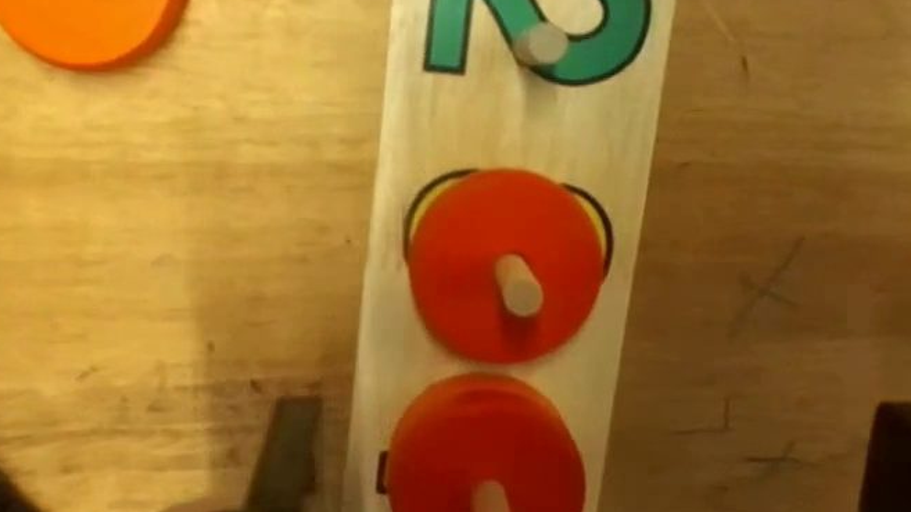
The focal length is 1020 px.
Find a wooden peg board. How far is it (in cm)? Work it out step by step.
Pixel: (584, 128)
Edges: (373, 197), (641, 231)
Apparent size = √((641 - 373)² + (231 - 197)²) = 270 px
Actual size ≈ 5.3 cm
Depth = focal length · actual size / apparent size = 1020 · 5.3 / 270 = 20.0 cm
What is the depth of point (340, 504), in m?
0.219
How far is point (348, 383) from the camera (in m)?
0.217
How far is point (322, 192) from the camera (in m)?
0.208
